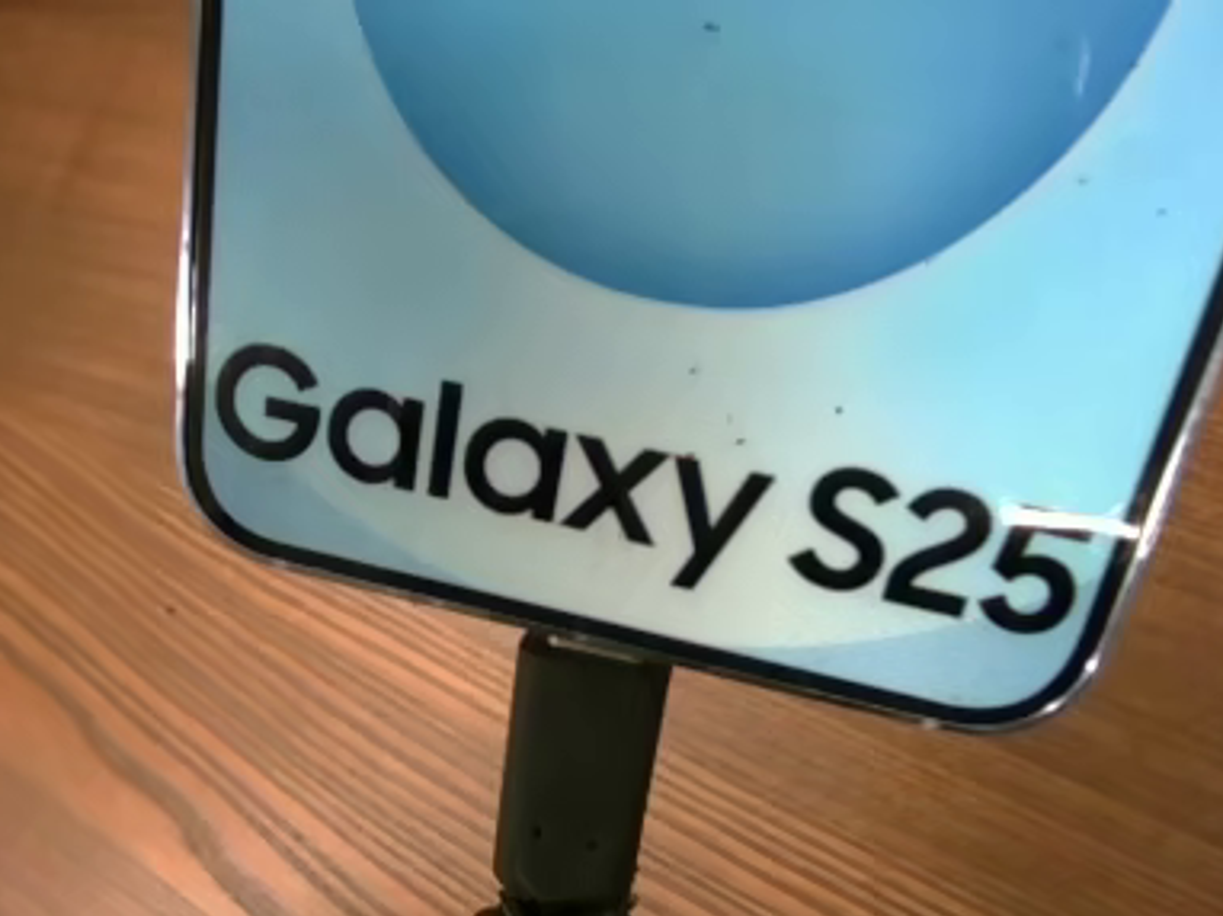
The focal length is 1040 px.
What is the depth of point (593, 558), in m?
0.071
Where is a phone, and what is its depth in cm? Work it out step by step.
Position in the image: (712, 299)
Opposite edges: (184, 365), (1214, 365)
Size in pixels = 1214 - 184 = 1030 px
Physical size ~ 6.6 cm
Distance = focal length * physical size / size in pixels = 1040 * 6.6 / 1030 = 6.7 cm
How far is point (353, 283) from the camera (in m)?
0.070
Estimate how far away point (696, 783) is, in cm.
35.1
